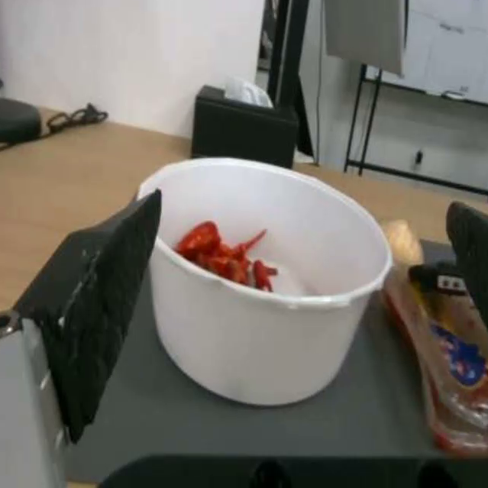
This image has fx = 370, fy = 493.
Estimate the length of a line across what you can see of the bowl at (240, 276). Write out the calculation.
True span ≈ 21.5 cm
Edges: (189, 376), (294, 172)
Apparent span = √((294 − 189)² + (376 − 172)²) = 229 px
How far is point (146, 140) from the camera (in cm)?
74.4
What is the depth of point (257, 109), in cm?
69.3
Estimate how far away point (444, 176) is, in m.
3.221
